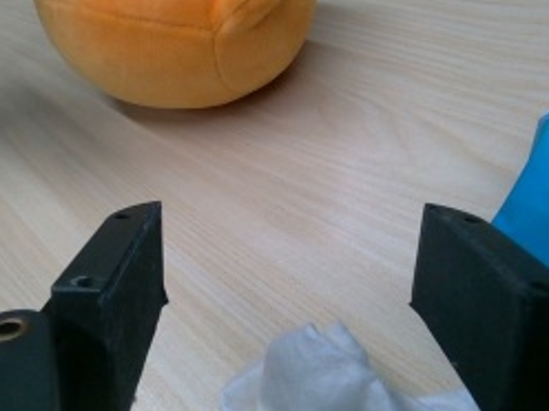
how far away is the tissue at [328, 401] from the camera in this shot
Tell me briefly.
Close to 4.2in.

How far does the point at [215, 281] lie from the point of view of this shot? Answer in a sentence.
I'd say 7.2in.

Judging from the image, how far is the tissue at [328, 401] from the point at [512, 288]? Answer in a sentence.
They're about 2.2in apart.

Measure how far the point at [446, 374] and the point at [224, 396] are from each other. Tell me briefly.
Just about 2.6in.

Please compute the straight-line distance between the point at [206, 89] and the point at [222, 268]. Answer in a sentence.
My estimate is 3.4in.

